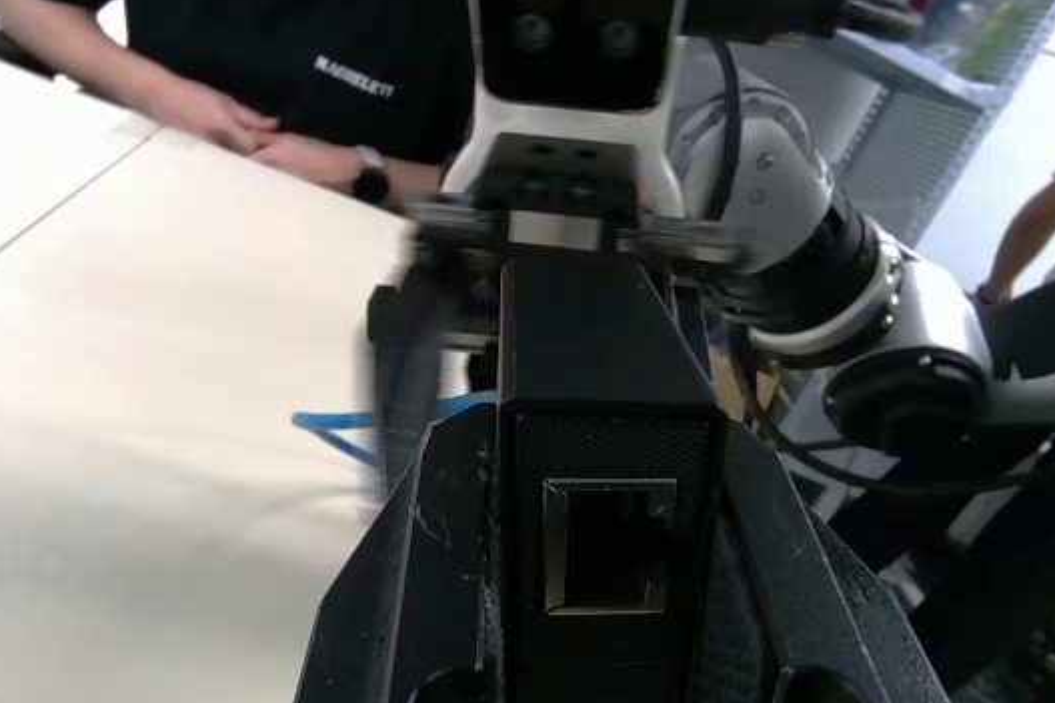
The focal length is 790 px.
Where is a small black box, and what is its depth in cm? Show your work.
Location: (605, 491)
Endpoints: (504, 548), (704, 555)
Size in the image = sqrt((704 - 504)**2 + (555 - 548)**2) = 200 px
Physical size ~ 1.9 cm
Depth = focal length * physical size / size in the image = 790 * 1.9 / 200 = 7.5 cm
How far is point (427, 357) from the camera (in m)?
0.168
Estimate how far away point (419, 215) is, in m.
0.171
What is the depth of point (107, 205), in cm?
50.1
